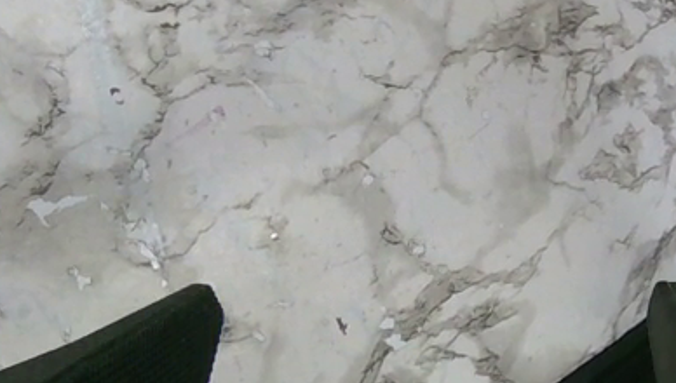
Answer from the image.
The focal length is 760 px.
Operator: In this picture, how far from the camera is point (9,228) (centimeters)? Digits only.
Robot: 25.9
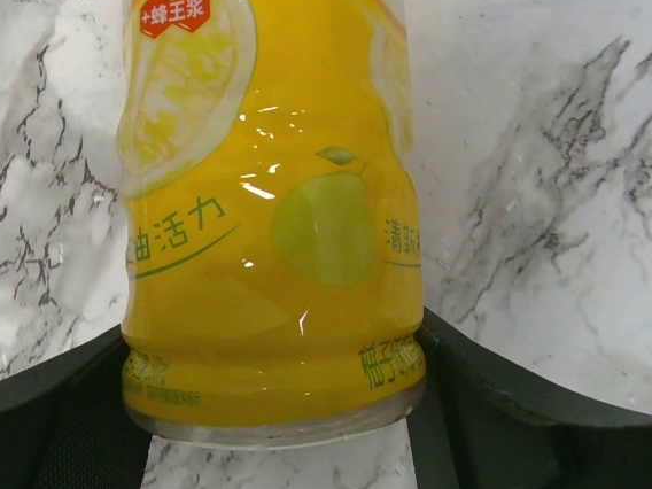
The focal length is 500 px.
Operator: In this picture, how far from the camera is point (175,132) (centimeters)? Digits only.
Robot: 8.8
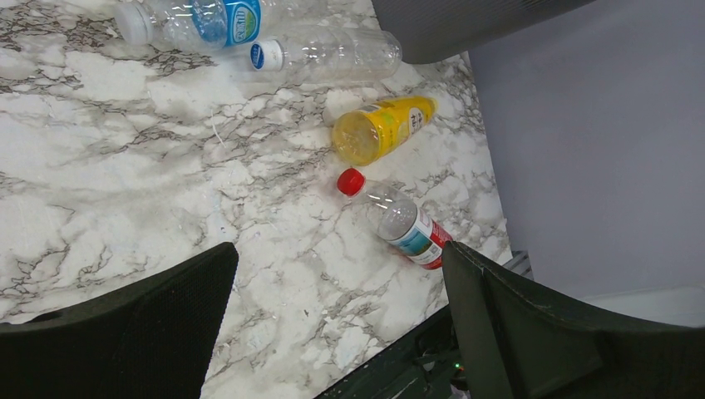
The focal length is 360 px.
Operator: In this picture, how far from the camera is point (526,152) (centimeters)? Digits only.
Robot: 74.5
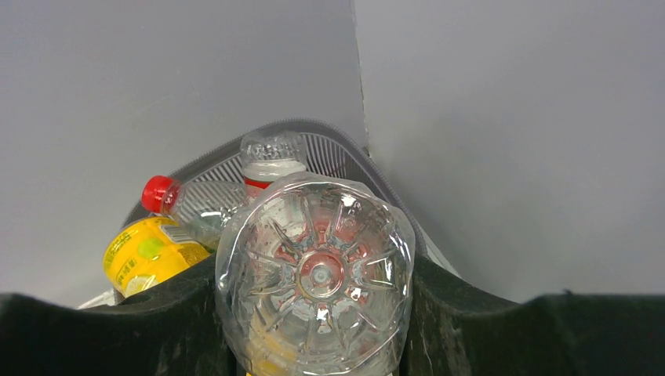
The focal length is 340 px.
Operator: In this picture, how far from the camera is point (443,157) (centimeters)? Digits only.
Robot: 43.3
